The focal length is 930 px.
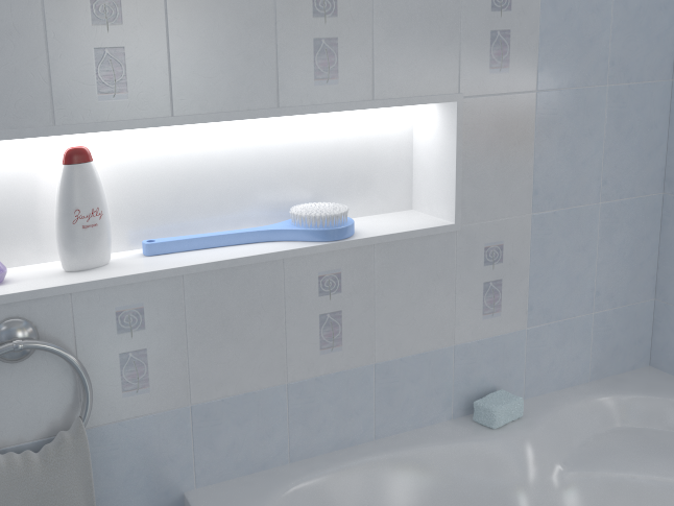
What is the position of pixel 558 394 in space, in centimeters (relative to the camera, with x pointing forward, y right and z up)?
(273, 65, -42)

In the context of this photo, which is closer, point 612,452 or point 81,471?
point 81,471

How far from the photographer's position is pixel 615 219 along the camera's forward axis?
2.71m

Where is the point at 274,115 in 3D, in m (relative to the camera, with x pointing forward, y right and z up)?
(2.10, -0.14, 0.31)

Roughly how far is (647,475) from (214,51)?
5.08 feet

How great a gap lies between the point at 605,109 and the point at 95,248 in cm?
145

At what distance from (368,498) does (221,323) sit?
0.61m

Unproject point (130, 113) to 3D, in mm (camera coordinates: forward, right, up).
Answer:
(1940, -435, 295)

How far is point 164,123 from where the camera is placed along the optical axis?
6.48ft

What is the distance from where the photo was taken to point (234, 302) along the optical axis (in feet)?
7.09

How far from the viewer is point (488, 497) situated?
7.91ft

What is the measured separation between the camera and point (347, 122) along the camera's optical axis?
7.95 ft

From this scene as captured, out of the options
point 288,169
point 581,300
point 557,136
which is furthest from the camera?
point 581,300

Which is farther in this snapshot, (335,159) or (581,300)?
(581,300)

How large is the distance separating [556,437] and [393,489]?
502 millimetres

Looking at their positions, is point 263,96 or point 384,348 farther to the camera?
point 384,348

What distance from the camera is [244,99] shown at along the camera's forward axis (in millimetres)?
2060

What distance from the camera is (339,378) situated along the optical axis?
236 cm

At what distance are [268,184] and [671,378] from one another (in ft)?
4.59

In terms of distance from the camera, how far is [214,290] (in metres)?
2.13

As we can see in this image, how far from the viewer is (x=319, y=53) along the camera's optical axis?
2125 mm

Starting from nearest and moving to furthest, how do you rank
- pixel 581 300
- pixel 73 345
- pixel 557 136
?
pixel 73 345 → pixel 557 136 → pixel 581 300

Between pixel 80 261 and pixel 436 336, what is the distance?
97 centimetres
